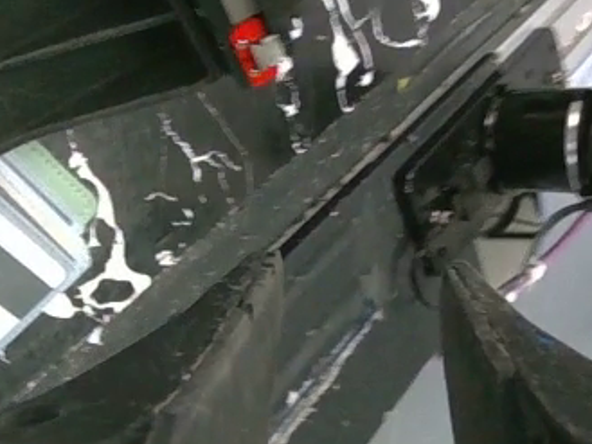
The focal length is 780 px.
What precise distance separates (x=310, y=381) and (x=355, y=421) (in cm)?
4.2

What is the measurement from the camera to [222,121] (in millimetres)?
321

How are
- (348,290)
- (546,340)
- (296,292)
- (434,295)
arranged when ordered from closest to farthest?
(546,340) < (296,292) < (348,290) < (434,295)

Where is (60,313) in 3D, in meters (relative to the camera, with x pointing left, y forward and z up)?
(0.080, 0.277, -0.031)

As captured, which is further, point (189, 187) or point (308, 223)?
point (308, 223)

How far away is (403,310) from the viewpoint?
16.66 inches

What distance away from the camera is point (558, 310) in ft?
1.853

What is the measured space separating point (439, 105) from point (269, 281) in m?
0.328

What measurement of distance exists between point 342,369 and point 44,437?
0.329 m

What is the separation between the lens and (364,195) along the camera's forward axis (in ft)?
1.305

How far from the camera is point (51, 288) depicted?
24.8 centimetres

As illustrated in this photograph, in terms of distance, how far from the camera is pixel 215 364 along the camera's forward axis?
94 mm

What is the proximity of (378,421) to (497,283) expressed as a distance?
135 millimetres

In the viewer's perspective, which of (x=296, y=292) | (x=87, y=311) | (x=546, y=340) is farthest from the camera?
(x=296, y=292)

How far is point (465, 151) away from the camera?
1.459ft

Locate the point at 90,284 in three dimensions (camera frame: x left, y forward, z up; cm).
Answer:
(7.1, 28.4, -2.2)

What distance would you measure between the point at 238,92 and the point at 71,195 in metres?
0.091

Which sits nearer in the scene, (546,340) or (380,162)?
(546,340)

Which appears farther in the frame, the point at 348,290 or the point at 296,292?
the point at 348,290

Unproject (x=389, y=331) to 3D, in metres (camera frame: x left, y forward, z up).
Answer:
(-0.051, 0.415, -0.058)

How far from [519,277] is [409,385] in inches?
5.11

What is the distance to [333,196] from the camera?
0.381 metres

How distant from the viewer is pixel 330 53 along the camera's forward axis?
36.6cm
